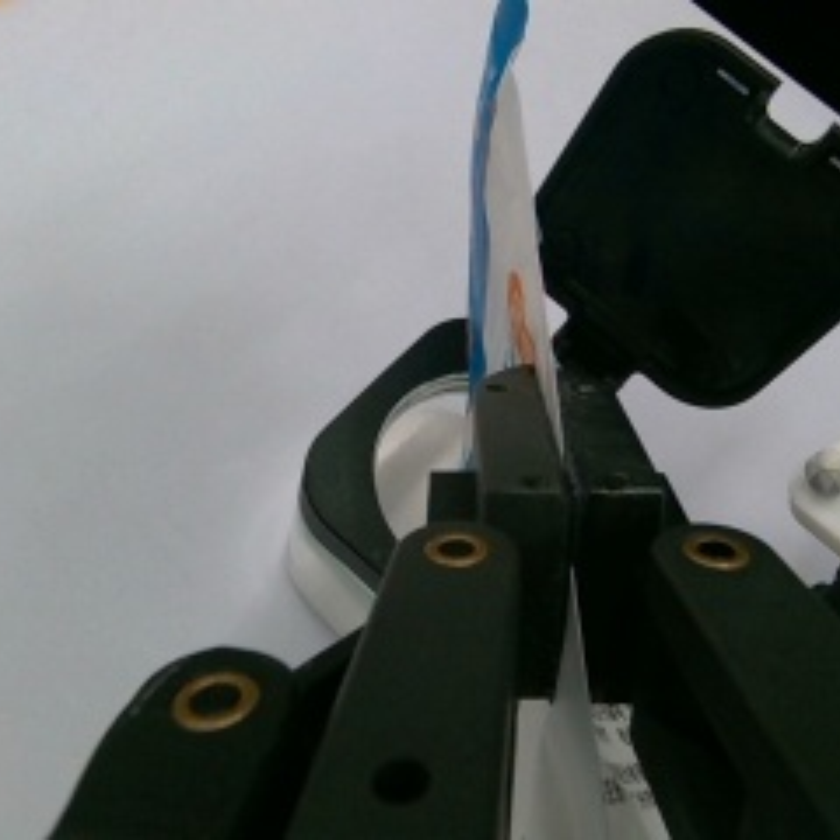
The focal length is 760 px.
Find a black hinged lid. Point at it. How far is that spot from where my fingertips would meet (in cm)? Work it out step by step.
Where the fingertips would meet: at (530, 433), depth ~ 11.2 cm
Black hinged lid: at (726, 232), depth ~ 16.9 cm
Forward = object depth - fingertip depth = 16.9 - 11.2 = 5.7 cm
Right of the fingertips ~ 4.9 cm
Down from the fingertips ~ -4.4 cm
Distance = sqrt(forward**2 + right**2 + down**2) = sqrt(5.7**2 + 4.9**2 + (-4.4)**2) = 8.7 cm
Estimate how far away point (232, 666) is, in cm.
6.3
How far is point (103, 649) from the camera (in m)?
0.219
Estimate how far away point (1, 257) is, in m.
0.262
